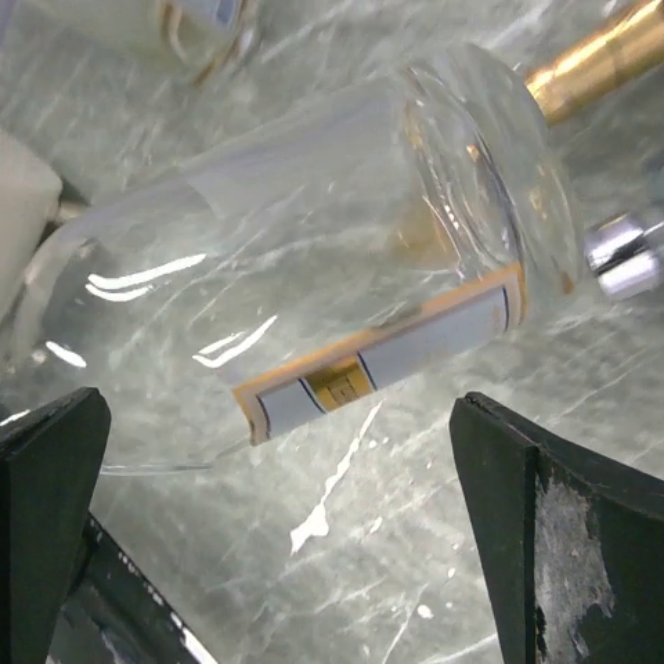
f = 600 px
**Question:** To push the silver cap @ (625, 262) off the farther of the photo's left and right edges, which side of it do I poke, left or right?
**Answer:** right

**Question:** Judged from the camera's view, is the sentence 'the silver cap @ (625, 262) is not on the gripper's left' true or false?
**Answer:** true

